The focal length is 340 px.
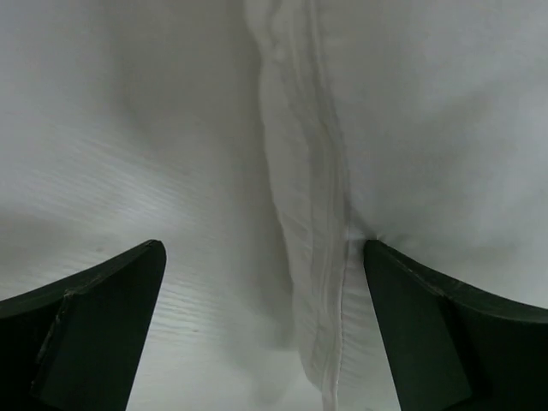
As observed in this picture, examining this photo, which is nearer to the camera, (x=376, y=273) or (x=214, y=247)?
(x=376, y=273)

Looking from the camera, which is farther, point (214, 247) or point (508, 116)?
point (214, 247)

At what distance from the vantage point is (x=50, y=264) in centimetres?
14.8

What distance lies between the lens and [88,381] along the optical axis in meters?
0.090

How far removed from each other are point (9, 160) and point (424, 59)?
0.168 meters

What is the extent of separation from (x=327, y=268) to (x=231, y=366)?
12.0 centimetres

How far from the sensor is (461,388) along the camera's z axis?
0.242ft

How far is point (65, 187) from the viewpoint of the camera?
14.4 cm

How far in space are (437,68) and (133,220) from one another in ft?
0.498

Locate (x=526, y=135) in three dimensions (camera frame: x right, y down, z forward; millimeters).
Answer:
(109, -33, 145)

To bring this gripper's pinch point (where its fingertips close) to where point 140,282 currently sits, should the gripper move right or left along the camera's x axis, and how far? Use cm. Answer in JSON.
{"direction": "left", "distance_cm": 4.5}

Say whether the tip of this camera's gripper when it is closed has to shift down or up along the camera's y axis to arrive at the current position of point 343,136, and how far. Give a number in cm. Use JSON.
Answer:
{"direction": "up", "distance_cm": 4.7}

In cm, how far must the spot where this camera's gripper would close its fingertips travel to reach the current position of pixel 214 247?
5.5

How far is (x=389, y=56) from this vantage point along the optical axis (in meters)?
0.129

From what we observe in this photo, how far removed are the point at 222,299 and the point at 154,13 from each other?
0.157m

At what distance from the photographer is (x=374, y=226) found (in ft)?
0.487

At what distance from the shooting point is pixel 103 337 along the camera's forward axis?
0.320 feet

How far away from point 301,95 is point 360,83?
2.4 centimetres

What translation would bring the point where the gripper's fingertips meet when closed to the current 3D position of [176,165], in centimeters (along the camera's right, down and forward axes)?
(-4.4, -3.9, 1.9)

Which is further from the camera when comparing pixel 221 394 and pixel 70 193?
pixel 221 394

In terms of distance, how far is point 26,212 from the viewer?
0.138 metres

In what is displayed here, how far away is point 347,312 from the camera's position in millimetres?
160

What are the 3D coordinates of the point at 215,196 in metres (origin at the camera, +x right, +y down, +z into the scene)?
(-0.033, -0.008, 0.183)

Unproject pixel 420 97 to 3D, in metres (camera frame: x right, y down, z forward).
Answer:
(0.059, -0.046, 0.135)

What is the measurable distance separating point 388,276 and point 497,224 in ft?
0.243
